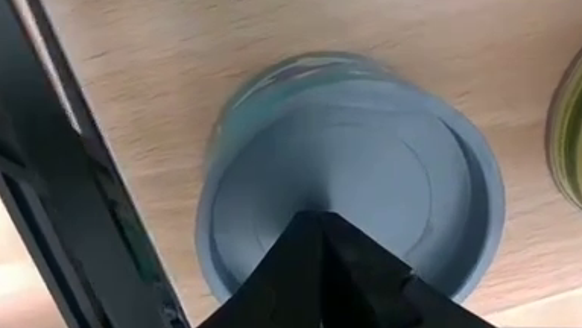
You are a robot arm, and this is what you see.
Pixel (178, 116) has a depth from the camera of 13 cm.
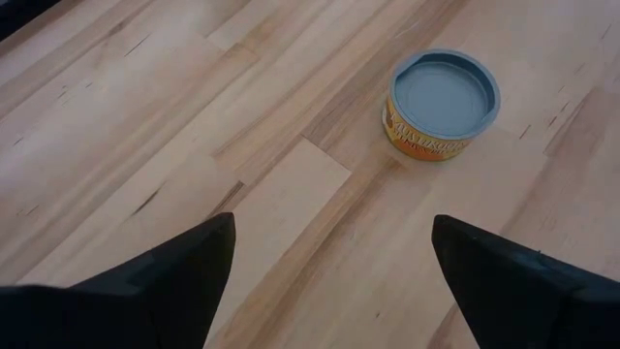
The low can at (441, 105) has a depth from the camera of 19 cm.
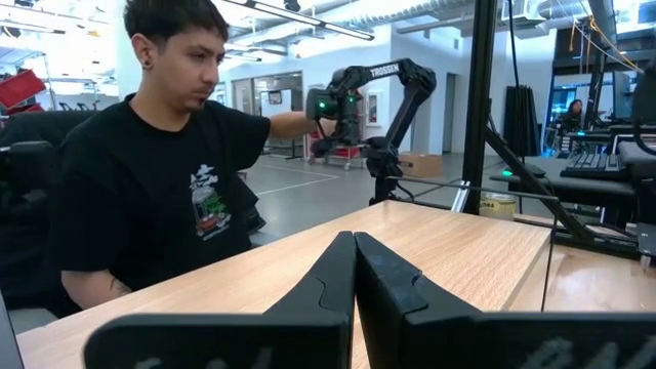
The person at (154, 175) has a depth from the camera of 57 cm.
